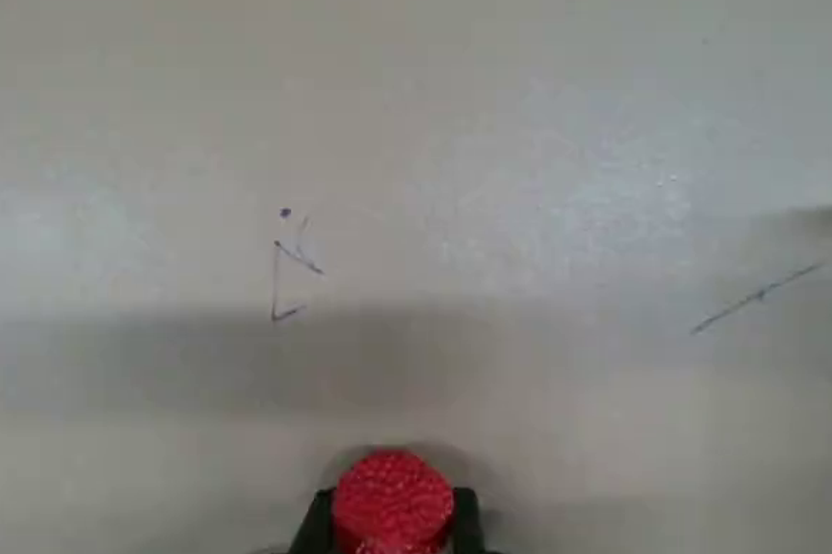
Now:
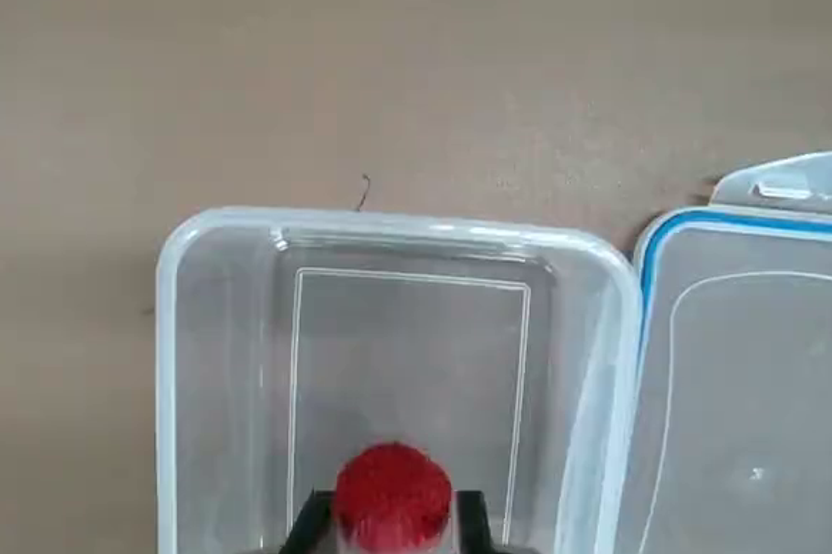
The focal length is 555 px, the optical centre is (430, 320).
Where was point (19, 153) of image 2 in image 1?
[515, 132]
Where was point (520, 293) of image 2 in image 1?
out of view
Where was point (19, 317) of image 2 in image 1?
[507, 360]
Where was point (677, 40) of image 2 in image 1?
out of view
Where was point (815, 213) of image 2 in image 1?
out of view
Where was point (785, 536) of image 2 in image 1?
out of view
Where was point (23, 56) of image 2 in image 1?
[526, 3]
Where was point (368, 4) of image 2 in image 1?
out of view
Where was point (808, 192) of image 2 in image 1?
out of view
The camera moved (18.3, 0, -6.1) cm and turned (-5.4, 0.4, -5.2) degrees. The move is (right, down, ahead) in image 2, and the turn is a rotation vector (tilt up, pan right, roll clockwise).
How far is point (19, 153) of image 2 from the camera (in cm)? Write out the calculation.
Same point in image 1: (515, 132)
Lens distortion: small
Corrected for the turn = (515, 132) rotated by (5.4, -0.4, 5.2) degrees = (534, 81)
Parallax in x = 534 - 19 = 515 px
Pixels from centre = 534 - 430 = 104 px
Depth = (focal length · move right - pixels from centre · move ahead) / parallax = (555 · 18.3 - 104 · (-6.1)) / 515 = (10156.5 - (-634.4)) / 515 = 10790.9 / 515 = 21.0 cm
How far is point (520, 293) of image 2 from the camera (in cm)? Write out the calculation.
Same point in image 1: out of view, so can't triangulate
Estimated depth ≈ 20.8 cm
